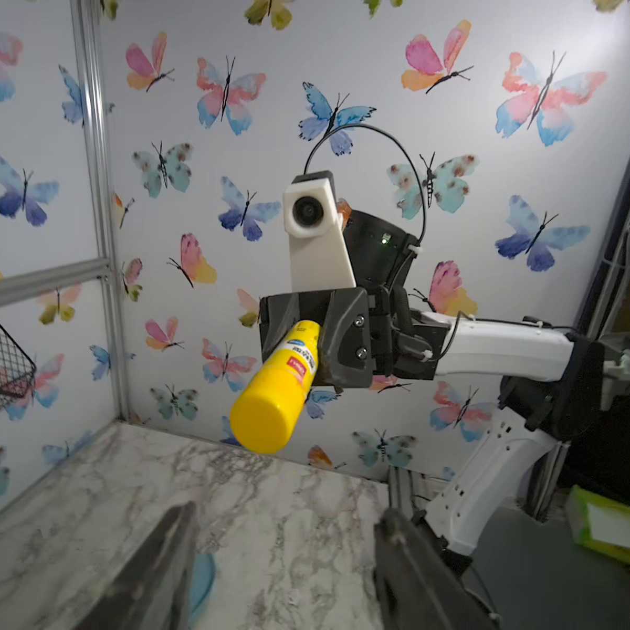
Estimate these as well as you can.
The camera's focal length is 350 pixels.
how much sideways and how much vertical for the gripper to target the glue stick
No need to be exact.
left 5 mm, then up 4 mm

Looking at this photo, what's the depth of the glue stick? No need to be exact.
128 mm

